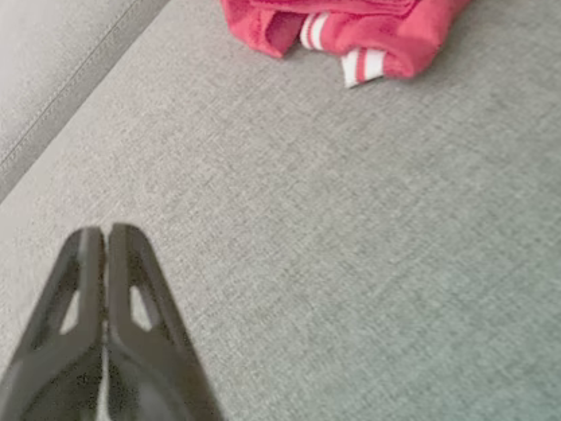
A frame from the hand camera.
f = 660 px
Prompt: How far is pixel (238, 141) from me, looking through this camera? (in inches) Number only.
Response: 10.0

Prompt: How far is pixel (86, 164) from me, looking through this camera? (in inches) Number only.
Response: 13.3

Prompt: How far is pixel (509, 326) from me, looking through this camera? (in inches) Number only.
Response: 6.4

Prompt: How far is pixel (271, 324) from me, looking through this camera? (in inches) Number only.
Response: 7.9

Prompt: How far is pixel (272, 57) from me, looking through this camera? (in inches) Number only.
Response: 10.7

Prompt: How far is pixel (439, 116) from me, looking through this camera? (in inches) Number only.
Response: 8.1

